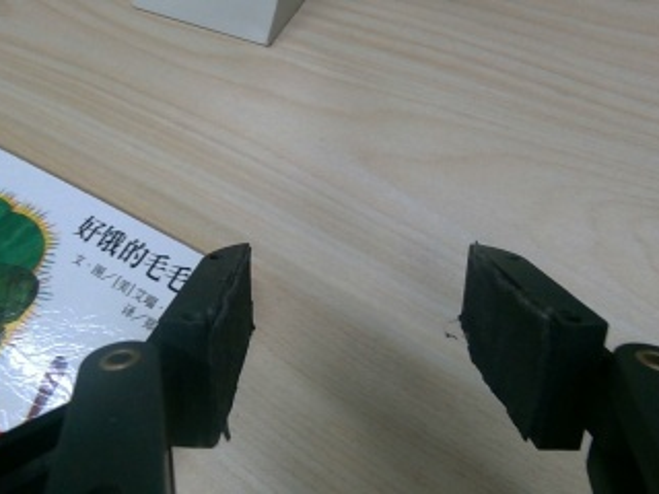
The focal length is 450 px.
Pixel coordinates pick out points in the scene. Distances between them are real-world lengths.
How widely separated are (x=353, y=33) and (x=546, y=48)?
7.5 cm

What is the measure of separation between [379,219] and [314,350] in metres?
0.048

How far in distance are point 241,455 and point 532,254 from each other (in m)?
0.103

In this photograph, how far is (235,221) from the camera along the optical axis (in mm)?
153

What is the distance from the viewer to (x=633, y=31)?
0.558 ft

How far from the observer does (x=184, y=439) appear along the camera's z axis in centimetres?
7.3

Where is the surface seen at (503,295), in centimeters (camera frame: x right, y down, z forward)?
(3.2, 0.9, 8.3)

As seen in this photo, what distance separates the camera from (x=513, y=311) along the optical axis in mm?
79

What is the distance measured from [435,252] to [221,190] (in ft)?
0.253

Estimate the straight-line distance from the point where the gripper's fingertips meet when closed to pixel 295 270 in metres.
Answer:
0.035

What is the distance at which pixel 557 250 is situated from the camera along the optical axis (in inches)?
5.39

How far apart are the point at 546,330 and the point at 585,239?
82 millimetres

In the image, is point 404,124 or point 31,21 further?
point 31,21

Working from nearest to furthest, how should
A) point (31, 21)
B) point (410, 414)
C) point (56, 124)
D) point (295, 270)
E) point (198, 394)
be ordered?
point (198, 394) < point (410, 414) < point (295, 270) < point (56, 124) < point (31, 21)

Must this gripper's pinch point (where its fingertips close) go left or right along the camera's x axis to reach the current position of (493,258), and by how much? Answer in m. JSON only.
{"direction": "right", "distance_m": 0.027}

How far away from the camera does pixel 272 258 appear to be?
0.478ft

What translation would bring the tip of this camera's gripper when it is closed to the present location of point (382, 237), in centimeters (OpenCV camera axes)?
(1.1, -0.9, 3.2)

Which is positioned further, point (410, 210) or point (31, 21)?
point (31, 21)

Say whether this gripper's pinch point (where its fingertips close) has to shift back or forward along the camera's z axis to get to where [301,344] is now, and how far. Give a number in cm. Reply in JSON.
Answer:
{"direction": "forward", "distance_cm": 2.0}

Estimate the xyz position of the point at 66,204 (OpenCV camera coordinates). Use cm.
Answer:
(-8.8, -1.4, 14.7)

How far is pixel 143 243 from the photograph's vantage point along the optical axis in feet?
0.454

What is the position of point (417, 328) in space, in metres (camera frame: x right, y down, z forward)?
(0.025, 0.024, 0.131)

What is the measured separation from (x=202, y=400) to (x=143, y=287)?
72mm

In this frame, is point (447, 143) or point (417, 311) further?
point (447, 143)

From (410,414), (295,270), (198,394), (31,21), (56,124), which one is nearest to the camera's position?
(198,394)

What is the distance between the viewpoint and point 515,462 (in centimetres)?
11.4

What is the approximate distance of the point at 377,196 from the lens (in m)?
0.151
